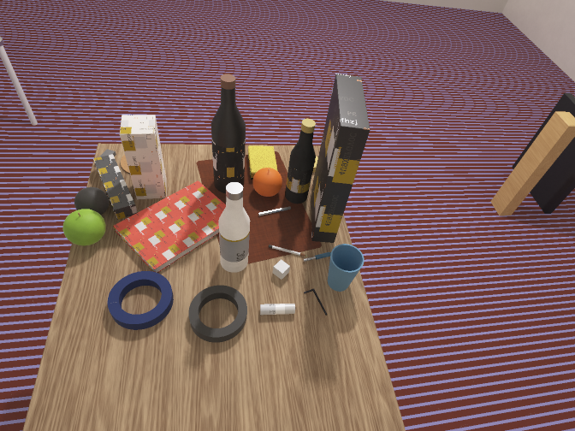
1. Camera-to-ball located at [91, 200] range?
A: 1.77 meters B: 0.22 meters C: 0.88 meters D: 0.44 meters
C
2. By what amount is the spot at [311, 215] deeper than the spot at [79, 288]?
A: 0.08 meters B: 0.40 meters C: 0.04 meters D: 0.18 meters
D
3. What's the straight distance from the spot at [311, 215] over to the box located at [144, 156]?
A: 0.21 meters B: 0.41 meters
B
4. Say whether the bottle located at [228, 138] sits closer to the lens than the spot at [272, 150] does.
A: No B: Yes
B
5. how far away is the spot at [489, 192] from the camera in this shot
A: 2.26 meters B: 0.52 meters C: 1.09 meters
A
6. How far from the camera would you say the box located at [144, 156] is?
A: 1.63 meters B: 0.88 meters
B
7. As seen in the photo, which lies farther from the camera: the spot at [110, 91] or the spot at [262, 364]?
A: the spot at [110, 91] B: the spot at [262, 364]
A
